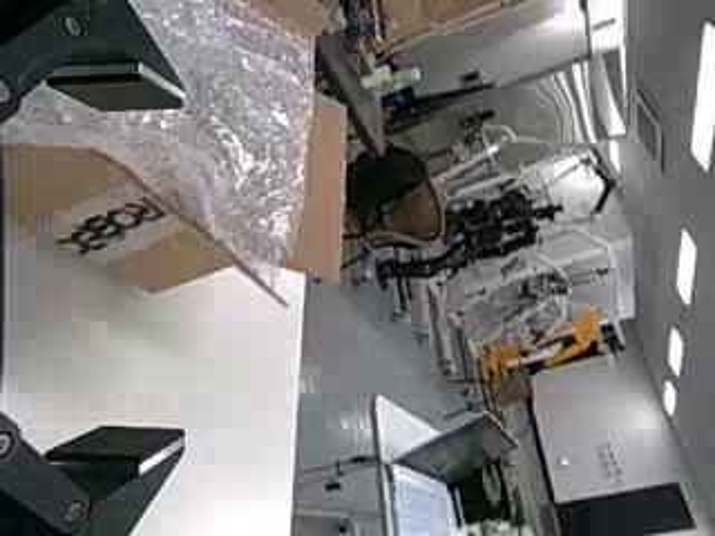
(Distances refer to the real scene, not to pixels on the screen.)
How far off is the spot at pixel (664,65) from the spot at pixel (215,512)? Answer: 523 centimeters
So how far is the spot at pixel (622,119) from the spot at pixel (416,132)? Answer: 221 centimeters
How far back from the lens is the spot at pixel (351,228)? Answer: 214 centimeters
